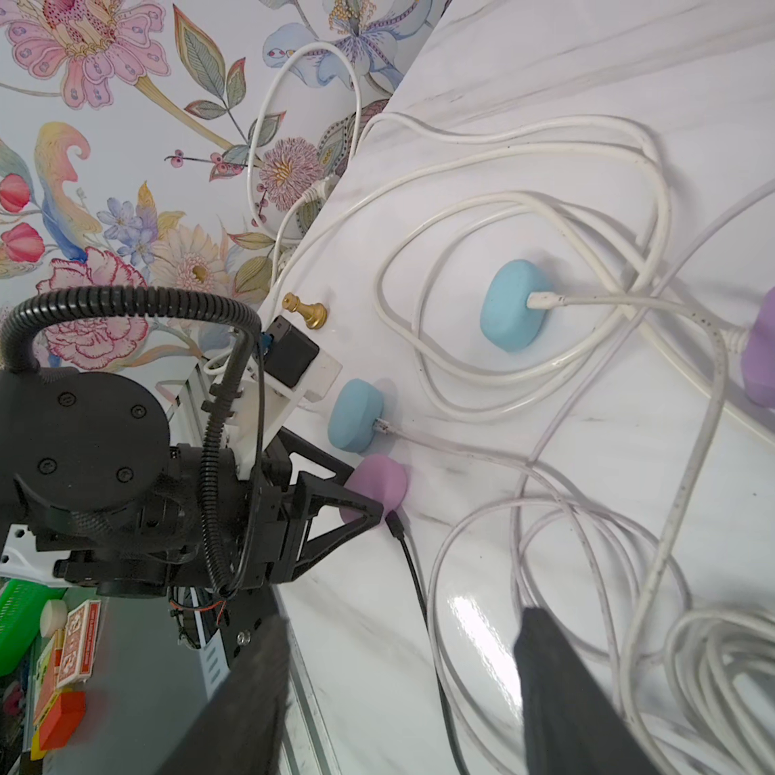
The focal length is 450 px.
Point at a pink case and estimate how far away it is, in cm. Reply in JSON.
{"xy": [378, 478], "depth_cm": 34.8}
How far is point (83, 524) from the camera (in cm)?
17.4
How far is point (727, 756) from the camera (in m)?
0.187
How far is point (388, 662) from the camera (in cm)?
31.7
